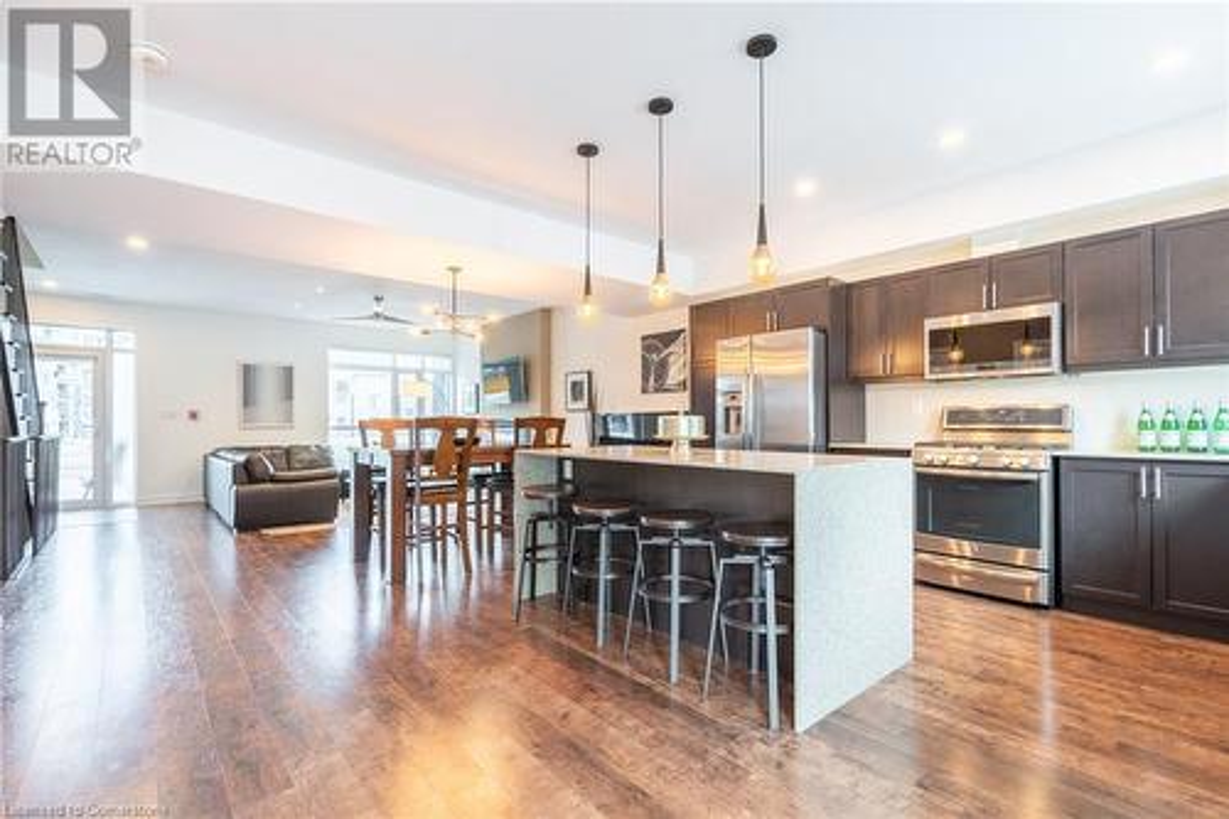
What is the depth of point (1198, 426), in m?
3.416
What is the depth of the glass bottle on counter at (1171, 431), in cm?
345.5
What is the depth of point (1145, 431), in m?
3.535
